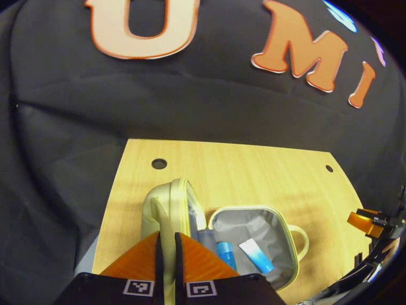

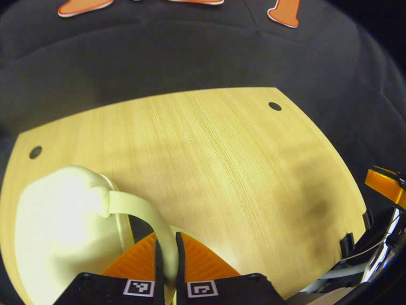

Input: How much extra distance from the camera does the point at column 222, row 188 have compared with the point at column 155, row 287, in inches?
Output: 11.0
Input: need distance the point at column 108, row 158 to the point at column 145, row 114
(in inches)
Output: 7.6
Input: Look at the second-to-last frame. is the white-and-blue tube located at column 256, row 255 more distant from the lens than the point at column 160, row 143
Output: No.
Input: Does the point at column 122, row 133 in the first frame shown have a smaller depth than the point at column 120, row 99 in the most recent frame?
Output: No.
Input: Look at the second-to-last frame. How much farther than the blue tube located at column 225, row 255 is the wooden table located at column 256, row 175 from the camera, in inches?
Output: 11.8
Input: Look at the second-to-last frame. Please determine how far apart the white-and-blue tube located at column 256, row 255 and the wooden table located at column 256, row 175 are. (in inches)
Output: 13.7
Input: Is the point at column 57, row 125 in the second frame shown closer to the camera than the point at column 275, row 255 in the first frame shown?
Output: No.
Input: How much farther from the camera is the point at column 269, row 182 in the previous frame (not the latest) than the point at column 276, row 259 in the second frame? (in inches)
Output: 15.4
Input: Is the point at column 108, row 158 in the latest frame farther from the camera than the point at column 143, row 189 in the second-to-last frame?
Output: No.
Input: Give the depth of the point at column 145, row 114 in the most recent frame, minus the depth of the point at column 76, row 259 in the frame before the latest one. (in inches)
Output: -6.3
